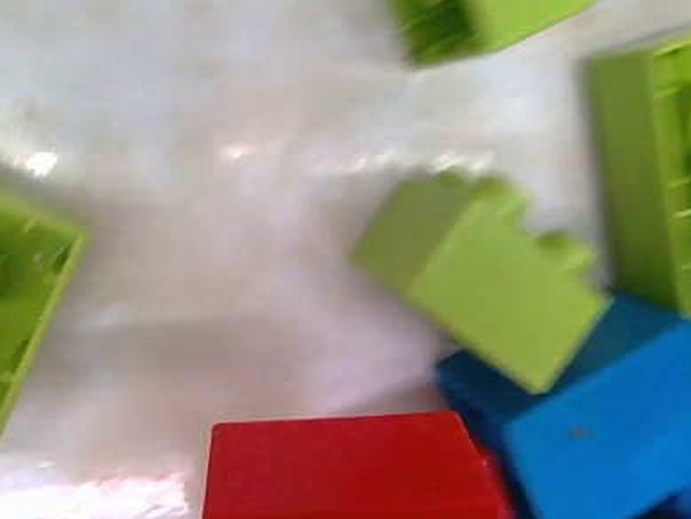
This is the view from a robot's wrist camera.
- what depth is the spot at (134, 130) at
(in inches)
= 4.7
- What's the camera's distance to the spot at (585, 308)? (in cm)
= 11.4
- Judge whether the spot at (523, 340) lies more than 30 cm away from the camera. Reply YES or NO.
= NO
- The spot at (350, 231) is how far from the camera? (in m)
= 0.134
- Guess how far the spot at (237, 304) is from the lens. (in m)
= 0.131
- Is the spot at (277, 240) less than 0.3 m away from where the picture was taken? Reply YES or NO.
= YES
